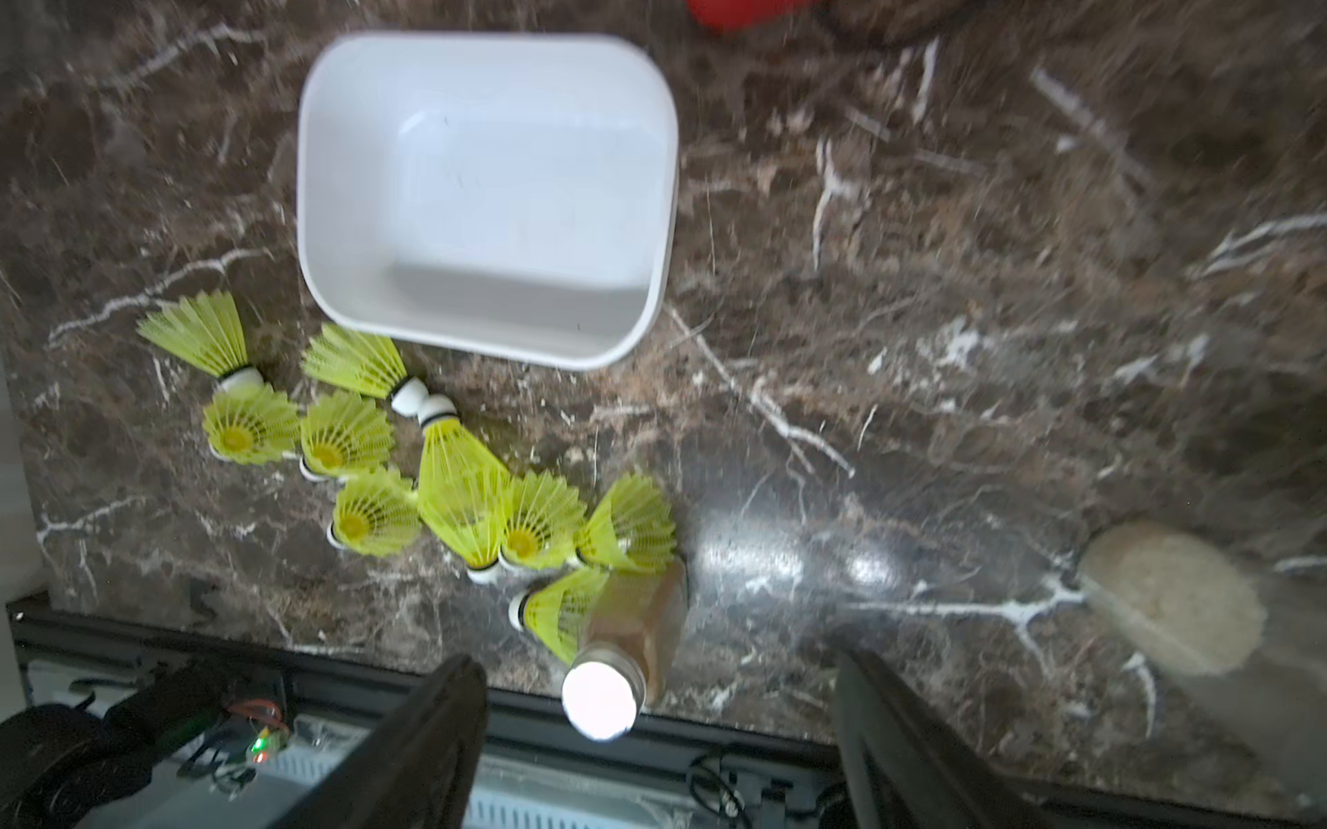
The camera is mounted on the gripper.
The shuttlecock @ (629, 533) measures 6 centimeters across.
